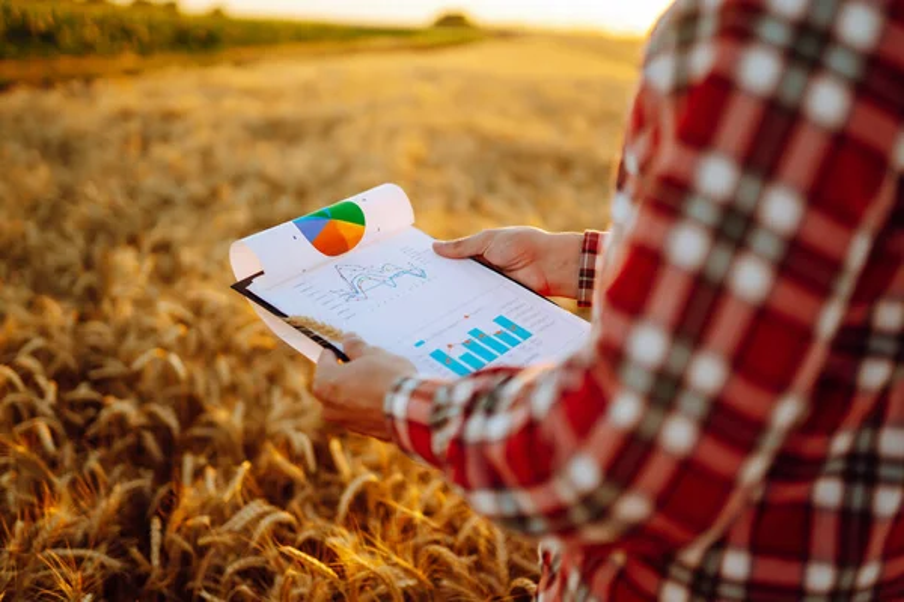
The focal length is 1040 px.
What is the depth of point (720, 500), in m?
0.571
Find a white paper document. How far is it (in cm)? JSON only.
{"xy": [397, 291], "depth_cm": 86.6}
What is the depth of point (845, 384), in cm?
58.1
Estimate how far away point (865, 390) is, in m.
0.582
